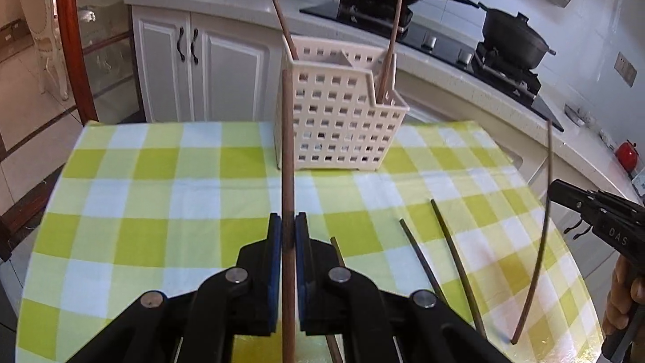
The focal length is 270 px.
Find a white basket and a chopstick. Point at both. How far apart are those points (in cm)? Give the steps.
White basket: pixel (342, 130), depth ≈ 31.0 cm
Chopstick: pixel (446, 232), depth ≈ 30.0 cm
Difference across the image ≈ 18.9 cm
Depth difference = 31.0 − 30.0 = 1.0 cm
Total distance = √(difference across the image² + depth difference²) = √(18.9² + 1.0²) = 18.9 cm
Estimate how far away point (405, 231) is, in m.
0.296
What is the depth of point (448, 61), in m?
0.554
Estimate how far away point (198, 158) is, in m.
0.344
